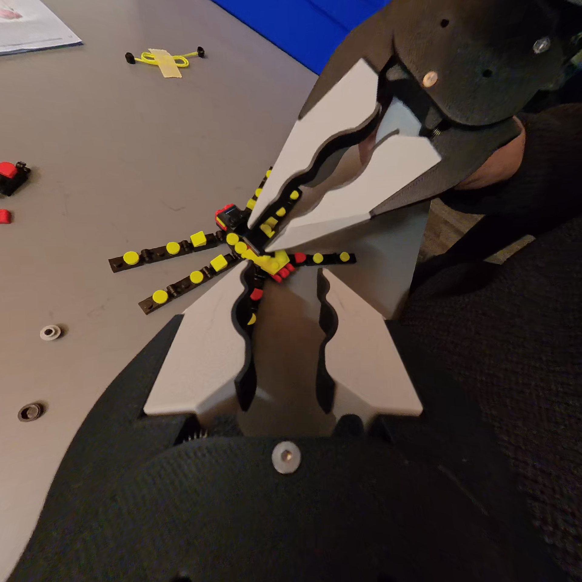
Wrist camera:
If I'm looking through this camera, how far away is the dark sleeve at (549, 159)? 0.199 meters.
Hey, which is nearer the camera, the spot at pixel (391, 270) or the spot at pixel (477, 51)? The spot at pixel (477, 51).
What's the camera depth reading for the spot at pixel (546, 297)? 0.155 meters.
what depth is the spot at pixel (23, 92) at 0.167 meters.
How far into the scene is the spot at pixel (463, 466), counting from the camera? 0.052 meters.
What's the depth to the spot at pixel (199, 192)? 0.187 meters.
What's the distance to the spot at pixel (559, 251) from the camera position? 0.169 meters.
